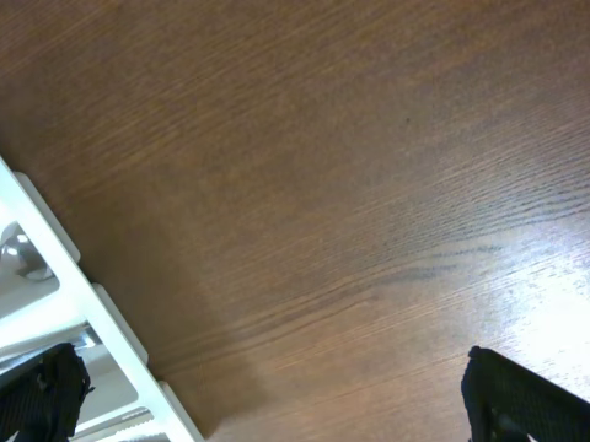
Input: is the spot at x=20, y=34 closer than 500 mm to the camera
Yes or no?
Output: Yes.
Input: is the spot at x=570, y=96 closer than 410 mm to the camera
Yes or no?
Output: Yes.
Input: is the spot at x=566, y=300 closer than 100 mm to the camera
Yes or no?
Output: No.
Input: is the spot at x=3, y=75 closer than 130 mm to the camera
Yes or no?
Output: No.
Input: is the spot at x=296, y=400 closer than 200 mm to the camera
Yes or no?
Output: No.
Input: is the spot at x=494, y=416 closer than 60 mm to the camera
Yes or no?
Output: No.
